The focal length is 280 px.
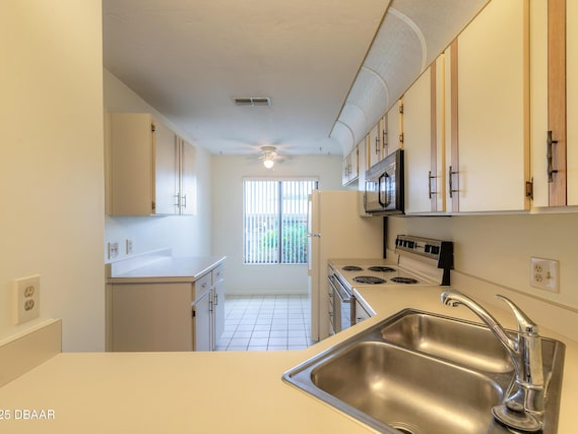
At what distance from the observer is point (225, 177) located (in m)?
4.91

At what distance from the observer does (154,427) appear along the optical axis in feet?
1.90

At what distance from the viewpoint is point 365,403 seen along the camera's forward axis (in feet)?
3.10

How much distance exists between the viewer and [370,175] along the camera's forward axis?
237 cm

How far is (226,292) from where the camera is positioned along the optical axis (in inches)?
190

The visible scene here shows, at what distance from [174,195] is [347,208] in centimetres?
177

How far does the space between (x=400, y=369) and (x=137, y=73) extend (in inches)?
99.7

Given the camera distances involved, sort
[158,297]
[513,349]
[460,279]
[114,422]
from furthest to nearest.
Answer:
[158,297] > [460,279] > [513,349] > [114,422]

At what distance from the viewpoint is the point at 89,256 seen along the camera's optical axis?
1082 mm

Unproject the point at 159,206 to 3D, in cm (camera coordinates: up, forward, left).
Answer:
(8, 231, 106)

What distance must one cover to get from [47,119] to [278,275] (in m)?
4.28

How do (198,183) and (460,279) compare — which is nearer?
(460,279)

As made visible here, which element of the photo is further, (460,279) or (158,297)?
(158,297)

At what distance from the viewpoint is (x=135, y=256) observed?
2501 mm

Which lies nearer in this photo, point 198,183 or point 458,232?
point 458,232

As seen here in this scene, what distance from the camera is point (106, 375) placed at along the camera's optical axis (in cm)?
78

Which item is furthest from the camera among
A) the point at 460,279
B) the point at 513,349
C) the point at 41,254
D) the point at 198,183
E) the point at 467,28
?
the point at 198,183

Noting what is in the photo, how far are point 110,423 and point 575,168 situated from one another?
4.03ft

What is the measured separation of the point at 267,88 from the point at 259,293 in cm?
353

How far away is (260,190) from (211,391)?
4414 mm

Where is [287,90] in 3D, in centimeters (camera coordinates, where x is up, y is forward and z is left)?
(110, 240, 0)

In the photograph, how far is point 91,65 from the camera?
1084 mm

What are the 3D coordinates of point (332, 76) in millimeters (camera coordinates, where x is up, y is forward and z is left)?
(1098, 2153, -346)
